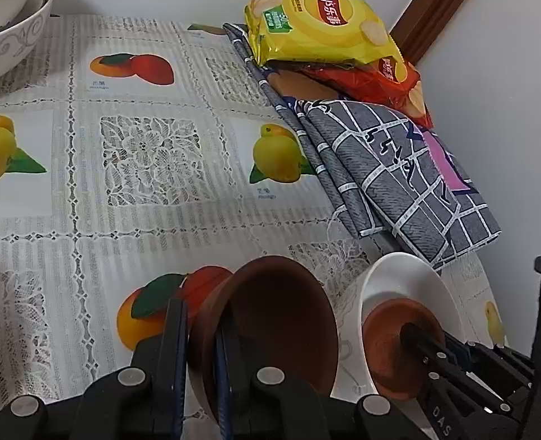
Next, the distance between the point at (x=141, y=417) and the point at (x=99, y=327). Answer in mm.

Measured in 3D, the distance from the point at (x=141, y=417) to the point at (x=99, y=327) is 124 millimetres.

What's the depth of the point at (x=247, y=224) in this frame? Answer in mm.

The point at (x=247, y=224) appears at a camera distance of 254 millimetres.

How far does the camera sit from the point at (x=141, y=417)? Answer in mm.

The estimated depth of the point at (x=141, y=417) from the camera is 61 millimetres.

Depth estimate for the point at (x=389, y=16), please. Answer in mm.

From the viewpoint of this photo, the point at (x=389, y=16) is 533 millimetres away.

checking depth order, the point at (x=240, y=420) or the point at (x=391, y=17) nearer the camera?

In the comparison between the point at (x=240, y=420) and the point at (x=391, y=17), the closer to the camera is the point at (x=240, y=420).

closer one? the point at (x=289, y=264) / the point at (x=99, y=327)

Of the point at (x=99, y=327) and the point at (x=289, y=264), the one nearer the lens is the point at (x=289, y=264).

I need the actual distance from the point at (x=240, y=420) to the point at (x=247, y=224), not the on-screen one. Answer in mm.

The distance of the point at (x=240, y=420) from the point at (x=247, y=224) is about 192 millimetres.

